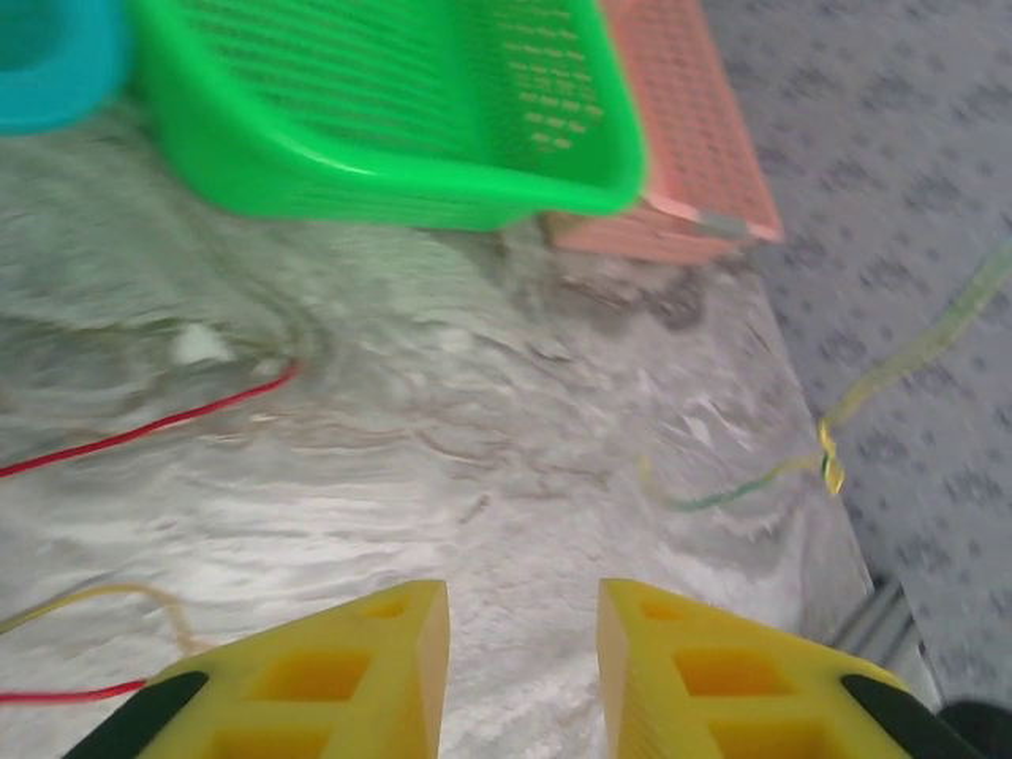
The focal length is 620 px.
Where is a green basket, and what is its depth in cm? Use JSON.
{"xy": [451, 114], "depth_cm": 39.5}
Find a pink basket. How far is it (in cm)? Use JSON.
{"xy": [680, 98], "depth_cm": 56.0}
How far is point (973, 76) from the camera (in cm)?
58.1
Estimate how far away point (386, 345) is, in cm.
31.0
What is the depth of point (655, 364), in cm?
47.2
